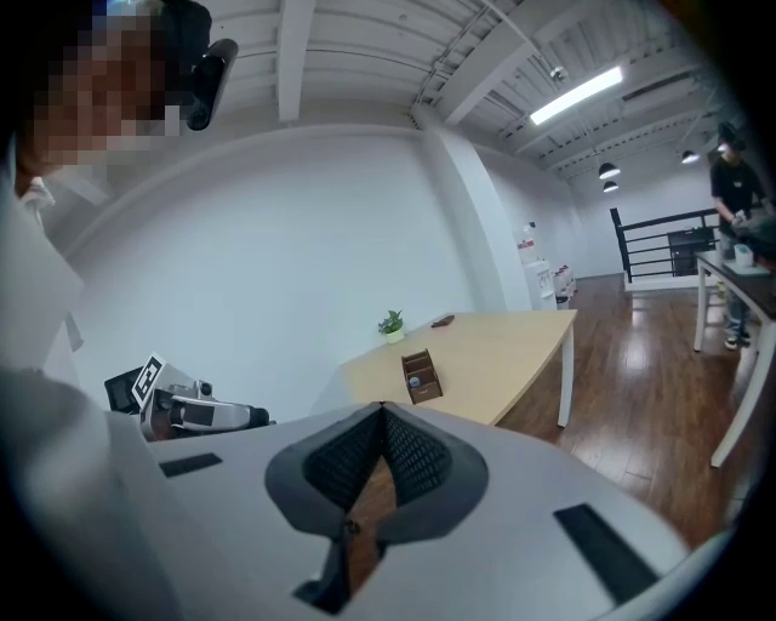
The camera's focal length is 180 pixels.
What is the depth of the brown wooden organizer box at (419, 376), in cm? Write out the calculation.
True size ≈ 10.3 cm
Edge pixels: (404, 382), (436, 371)
Size in the image = √((436 − 404)² + (382 − 371)²) = 34 px
Depth = focal length × true size / size in the image = 180 × 10.3 / 34 = 54.5 cm
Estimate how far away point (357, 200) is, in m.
1.168
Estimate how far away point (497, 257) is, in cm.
124.4
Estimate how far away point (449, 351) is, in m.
0.776
